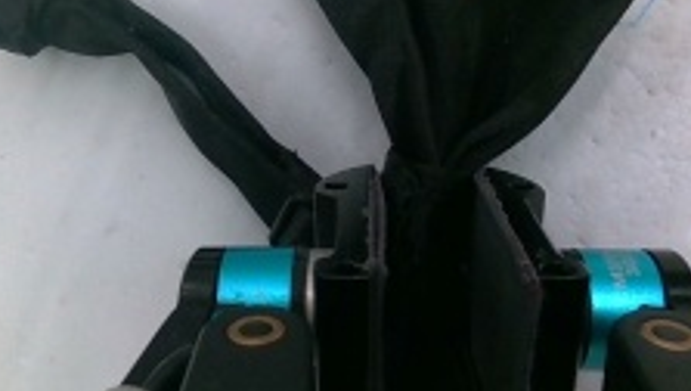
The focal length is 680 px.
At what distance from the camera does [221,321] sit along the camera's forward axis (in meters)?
0.07

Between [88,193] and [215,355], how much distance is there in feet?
0.26

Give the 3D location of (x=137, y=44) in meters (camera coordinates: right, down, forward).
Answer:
(-0.034, -0.025, 0.111)

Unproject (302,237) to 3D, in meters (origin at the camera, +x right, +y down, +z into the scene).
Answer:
(-0.006, 0.006, 0.091)

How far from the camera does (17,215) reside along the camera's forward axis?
137 mm

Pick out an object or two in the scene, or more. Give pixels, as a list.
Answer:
- black cloth bow tie (478, 20)

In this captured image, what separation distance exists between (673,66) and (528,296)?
0.183ft

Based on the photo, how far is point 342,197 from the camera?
8.5 cm

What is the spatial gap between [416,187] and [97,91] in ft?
0.24

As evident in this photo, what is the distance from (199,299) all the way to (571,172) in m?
0.06

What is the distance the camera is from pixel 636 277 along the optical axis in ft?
0.23

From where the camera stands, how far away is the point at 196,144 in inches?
4.51

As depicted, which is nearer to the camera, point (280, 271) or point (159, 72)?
point (280, 271)

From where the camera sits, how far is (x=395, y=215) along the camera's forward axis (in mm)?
88

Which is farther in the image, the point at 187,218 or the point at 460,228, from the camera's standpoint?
the point at 187,218

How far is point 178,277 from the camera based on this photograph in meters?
0.13

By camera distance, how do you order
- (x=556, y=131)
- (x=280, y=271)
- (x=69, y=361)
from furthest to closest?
1. (x=69, y=361)
2. (x=556, y=131)
3. (x=280, y=271)

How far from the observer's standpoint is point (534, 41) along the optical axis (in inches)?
3.41
